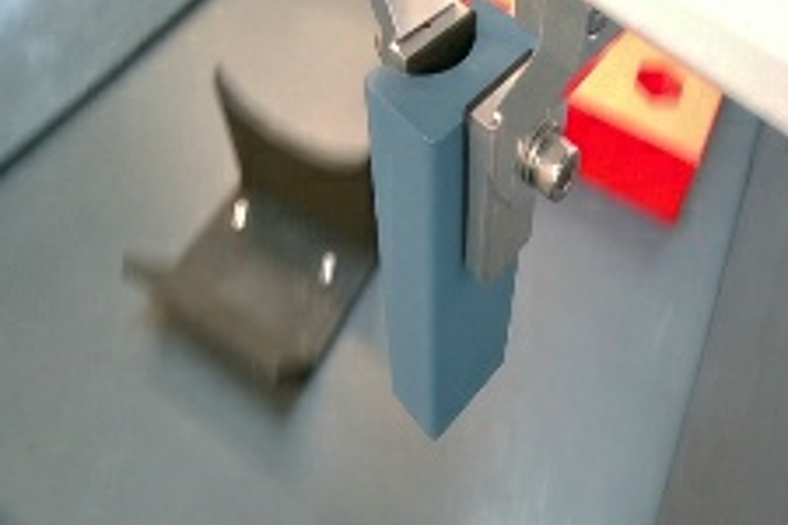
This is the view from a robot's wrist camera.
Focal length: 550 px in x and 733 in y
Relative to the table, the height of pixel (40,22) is 39 millimetres.
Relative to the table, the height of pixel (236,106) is 63 millimetres.
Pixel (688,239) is 0 millimetres above the table.
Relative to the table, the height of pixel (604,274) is 0 millimetres.
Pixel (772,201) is 23 millimetres above the table.
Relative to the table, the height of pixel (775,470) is 50 millimetres.
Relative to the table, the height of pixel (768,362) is 39 millimetres.
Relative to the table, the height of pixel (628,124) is 49 millimetres.
